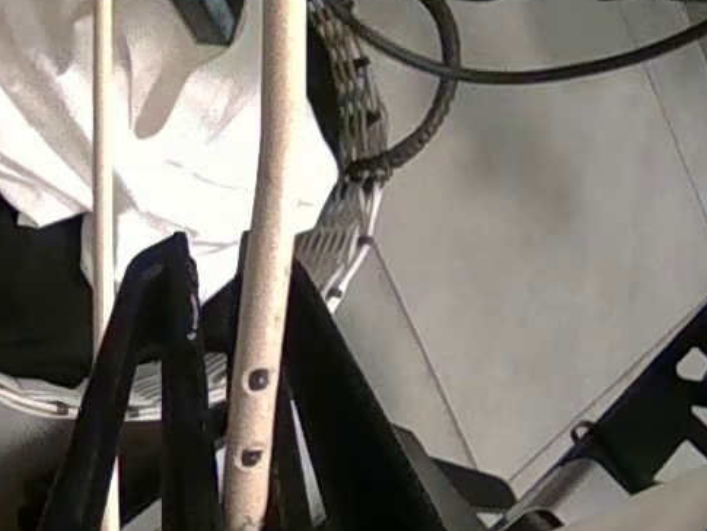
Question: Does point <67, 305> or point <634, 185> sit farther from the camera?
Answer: Point <634, 185>

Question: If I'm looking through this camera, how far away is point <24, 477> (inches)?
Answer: 31.4 inches

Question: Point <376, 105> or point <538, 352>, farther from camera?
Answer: Point <538, 352>

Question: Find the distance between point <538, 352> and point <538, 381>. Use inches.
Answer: 1.4 inches

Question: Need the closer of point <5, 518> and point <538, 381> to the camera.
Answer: Point <5, 518>

